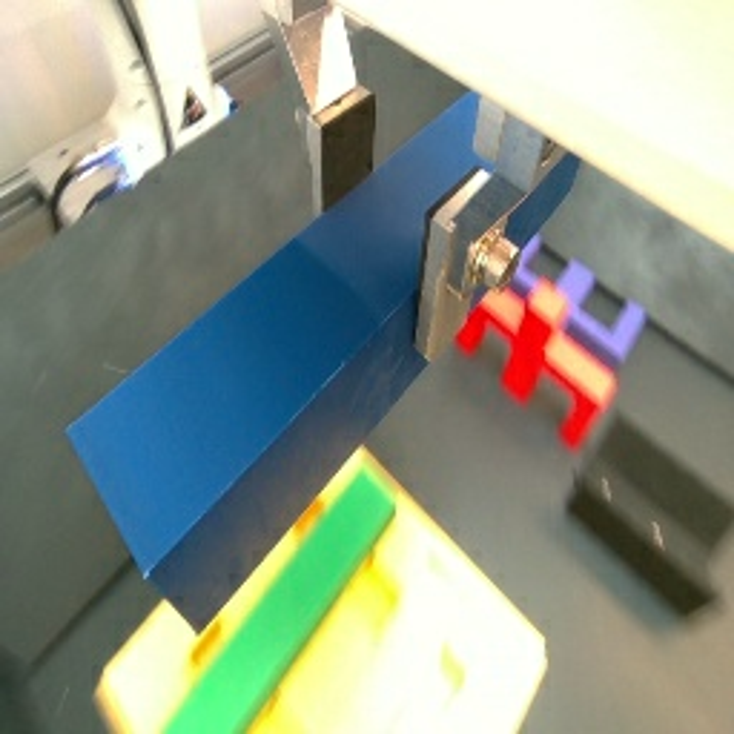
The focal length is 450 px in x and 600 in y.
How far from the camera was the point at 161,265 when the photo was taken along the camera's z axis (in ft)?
1.353

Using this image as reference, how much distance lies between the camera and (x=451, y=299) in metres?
0.138

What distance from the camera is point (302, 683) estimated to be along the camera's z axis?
0.317 metres

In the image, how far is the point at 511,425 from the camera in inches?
18.68

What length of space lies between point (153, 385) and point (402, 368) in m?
0.082

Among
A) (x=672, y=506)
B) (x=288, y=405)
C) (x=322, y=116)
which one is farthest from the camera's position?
(x=672, y=506)

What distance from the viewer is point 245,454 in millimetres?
114

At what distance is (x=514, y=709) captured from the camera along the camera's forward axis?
12.20 inches

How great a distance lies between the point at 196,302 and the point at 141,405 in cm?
32.8

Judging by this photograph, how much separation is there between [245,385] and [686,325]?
56.7 cm

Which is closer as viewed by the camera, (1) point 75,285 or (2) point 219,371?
(2) point 219,371

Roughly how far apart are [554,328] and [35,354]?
0.447m

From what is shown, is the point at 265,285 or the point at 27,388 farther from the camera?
the point at 27,388

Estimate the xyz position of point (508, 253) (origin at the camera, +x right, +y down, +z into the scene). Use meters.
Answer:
(0.039, -0.023, 0.117)

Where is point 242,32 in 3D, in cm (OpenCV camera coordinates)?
(-22.8, -49.7, 87.5)

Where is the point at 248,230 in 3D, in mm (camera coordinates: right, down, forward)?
(-112, -107, 457)

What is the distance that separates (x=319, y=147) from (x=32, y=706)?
1.351ft

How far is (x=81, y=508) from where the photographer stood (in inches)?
14.92

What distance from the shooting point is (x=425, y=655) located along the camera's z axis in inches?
12.97

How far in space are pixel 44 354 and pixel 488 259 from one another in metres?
0.382

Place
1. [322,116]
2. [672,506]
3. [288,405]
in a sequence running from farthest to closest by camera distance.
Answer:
[672,506] > [322,116] > [288,405]

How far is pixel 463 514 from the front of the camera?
16.90 inches

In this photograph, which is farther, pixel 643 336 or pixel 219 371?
pixel 643 336
